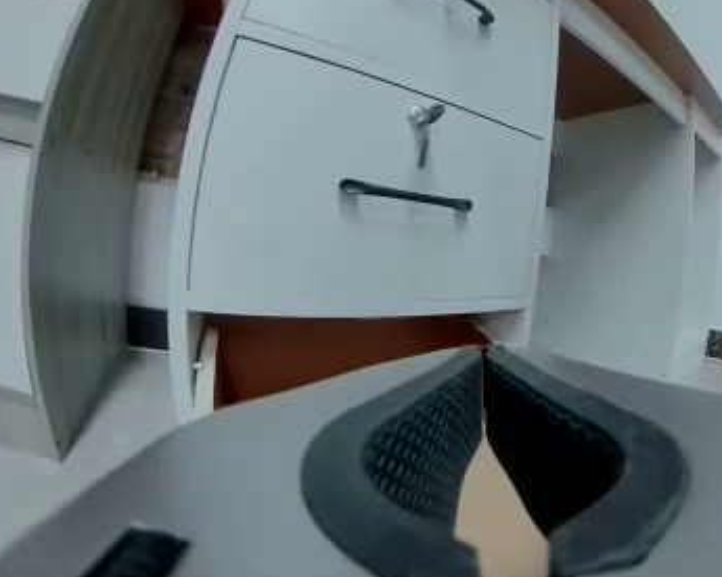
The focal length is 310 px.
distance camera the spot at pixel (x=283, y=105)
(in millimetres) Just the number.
205
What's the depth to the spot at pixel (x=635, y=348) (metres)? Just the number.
0.600
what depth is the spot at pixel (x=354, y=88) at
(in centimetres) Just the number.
21.2
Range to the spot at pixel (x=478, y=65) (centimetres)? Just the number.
22.8
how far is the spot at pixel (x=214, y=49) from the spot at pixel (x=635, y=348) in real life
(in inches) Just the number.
36.2
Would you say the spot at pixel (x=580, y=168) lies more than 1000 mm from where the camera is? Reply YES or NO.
NO
